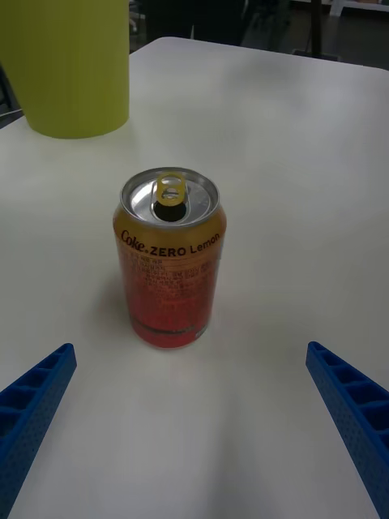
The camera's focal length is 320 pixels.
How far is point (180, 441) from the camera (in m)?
0.201
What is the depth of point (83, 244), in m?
0.317
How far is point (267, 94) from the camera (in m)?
0.621
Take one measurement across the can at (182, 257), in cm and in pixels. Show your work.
Actual size ≈ 5.9 cm
Opposite edges: (119, 257), (219, 257)
Size in the image = 219 - 119 = 100 px
